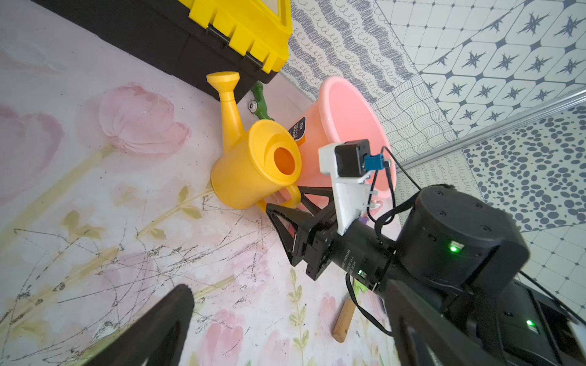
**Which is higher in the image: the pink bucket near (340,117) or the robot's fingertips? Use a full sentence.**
In the image, the pink bucket near (340,117) appears higher than the robot's fingertips.

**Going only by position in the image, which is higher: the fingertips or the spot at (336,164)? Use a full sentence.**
In the image, the spot at (336,164) appears higher than the fingertips.

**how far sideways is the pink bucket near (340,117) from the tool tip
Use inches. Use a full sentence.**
Measured sideways from the fingers, the position of the pink bucket near (340,117) is 4.4 in to the right.

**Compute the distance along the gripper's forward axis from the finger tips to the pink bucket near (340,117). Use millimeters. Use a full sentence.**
In the gripper's forward direction, the gap from the tips to the pink bucket near (340,117) measures 386 mm.

